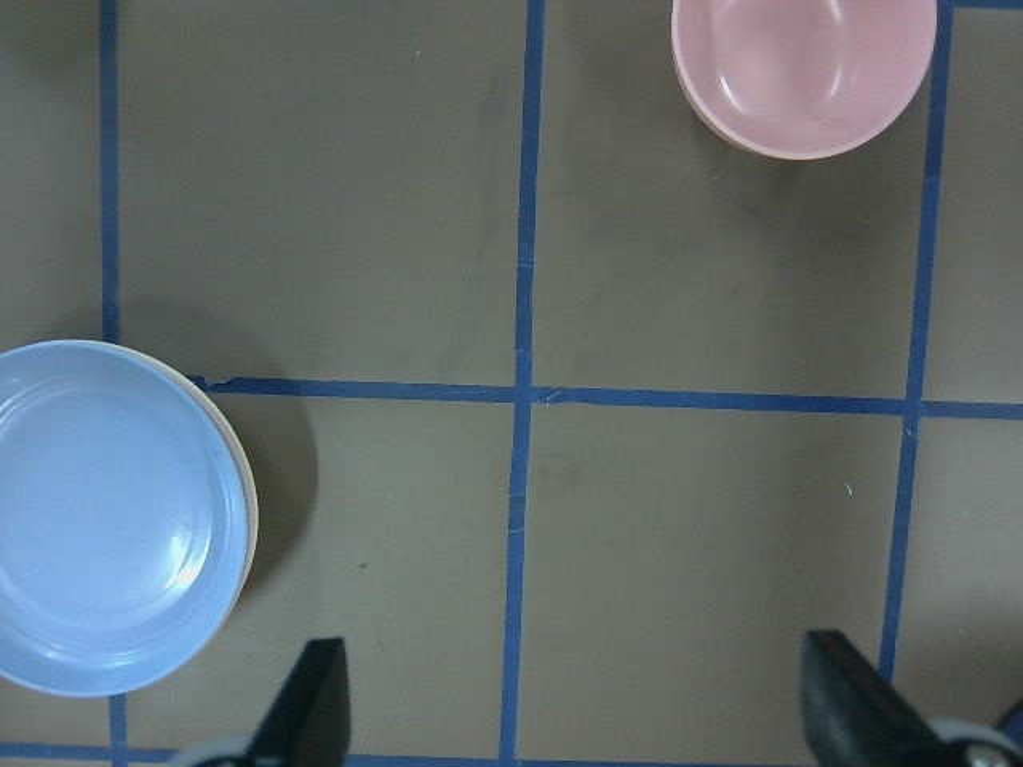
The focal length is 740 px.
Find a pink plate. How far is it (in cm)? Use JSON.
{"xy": [790, 79], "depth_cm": 42.9}
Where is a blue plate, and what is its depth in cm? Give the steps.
Position in the image: (130, 496)
Edge pixels: (128, 350), (128, 689)
Apparent size = 689 - 350 = 339 px
Actual size: about 19.5 cm
Depth = focal length * actual size / apparent size = 740 * 19.5 / 339 = 42.6 cm
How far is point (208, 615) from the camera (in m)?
0.429
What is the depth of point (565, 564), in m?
0.460
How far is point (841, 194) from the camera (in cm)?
44.4
